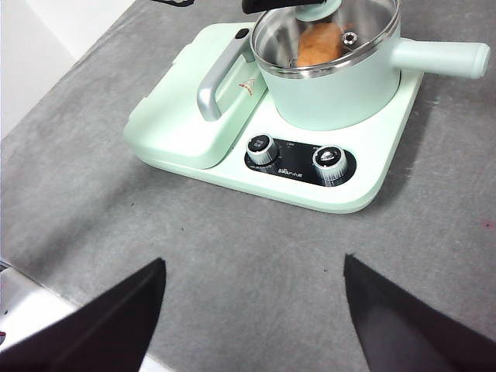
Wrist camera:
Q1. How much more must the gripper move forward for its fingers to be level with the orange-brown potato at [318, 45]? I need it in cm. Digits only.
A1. 28.4

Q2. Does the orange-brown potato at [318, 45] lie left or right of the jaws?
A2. right

